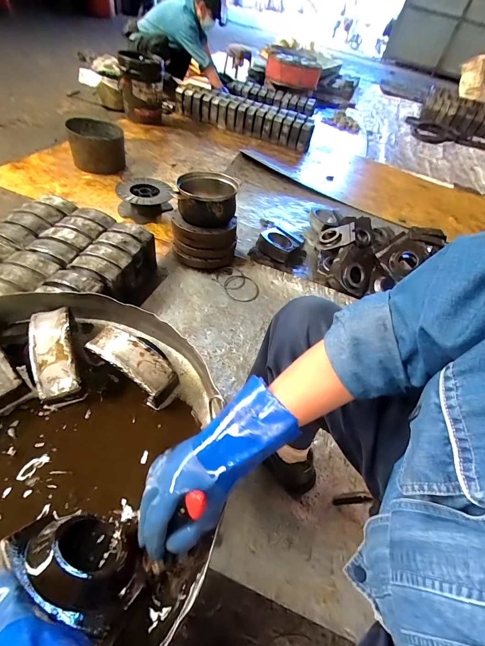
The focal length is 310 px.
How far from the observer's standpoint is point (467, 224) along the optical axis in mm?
1989

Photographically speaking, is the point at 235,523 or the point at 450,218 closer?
the point at 235,523

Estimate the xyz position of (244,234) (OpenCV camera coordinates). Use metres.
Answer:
(0.008, -0.430, 1.519)

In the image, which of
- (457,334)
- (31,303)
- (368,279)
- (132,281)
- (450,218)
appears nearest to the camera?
(457,334)

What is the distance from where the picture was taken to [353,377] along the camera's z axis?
1.096 ft

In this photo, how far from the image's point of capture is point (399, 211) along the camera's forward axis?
77.33 inches

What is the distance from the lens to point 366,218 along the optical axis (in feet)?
5.510

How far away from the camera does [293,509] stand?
761 millimetres

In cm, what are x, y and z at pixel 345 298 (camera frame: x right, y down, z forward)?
(41.3, -10.0, 125.8)

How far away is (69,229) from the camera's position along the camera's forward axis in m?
1.094

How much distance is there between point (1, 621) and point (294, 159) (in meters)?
2.432

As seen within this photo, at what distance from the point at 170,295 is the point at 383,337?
0.920 metres

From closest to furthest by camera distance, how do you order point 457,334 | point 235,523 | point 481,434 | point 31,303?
1. point 481,434
2. point 457,334
3. point 31,303
4. point 235,523

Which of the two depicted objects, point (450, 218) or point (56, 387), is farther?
point (450, 218)

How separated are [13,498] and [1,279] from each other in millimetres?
709

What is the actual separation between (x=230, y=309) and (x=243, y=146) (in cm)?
156.9

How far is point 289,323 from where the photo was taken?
0.476 meters

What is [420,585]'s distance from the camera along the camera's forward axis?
0.742 ft

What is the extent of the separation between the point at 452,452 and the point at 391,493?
155 millimetres

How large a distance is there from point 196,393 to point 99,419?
0.165 m

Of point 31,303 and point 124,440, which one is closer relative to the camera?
point 124,440

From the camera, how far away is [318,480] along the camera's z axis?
827mm

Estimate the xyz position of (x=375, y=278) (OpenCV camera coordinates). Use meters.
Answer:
(0.553, -0.184, 1.306)
